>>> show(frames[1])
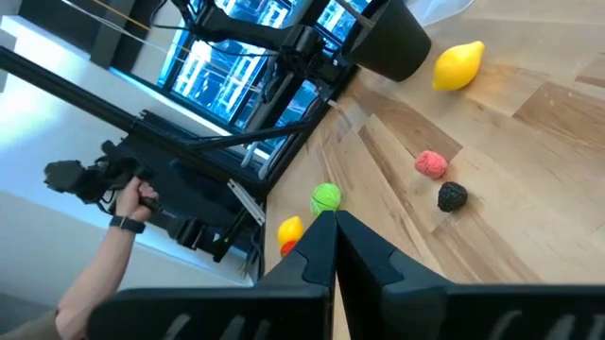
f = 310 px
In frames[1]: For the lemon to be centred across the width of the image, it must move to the left.
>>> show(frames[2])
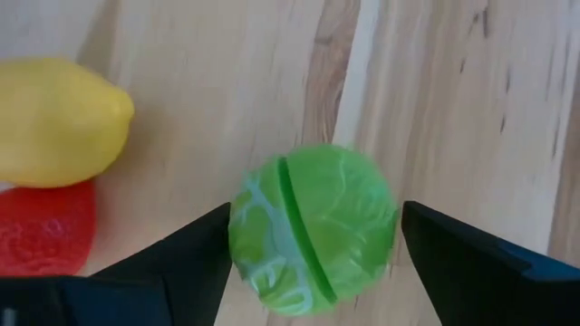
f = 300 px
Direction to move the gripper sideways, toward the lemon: left.
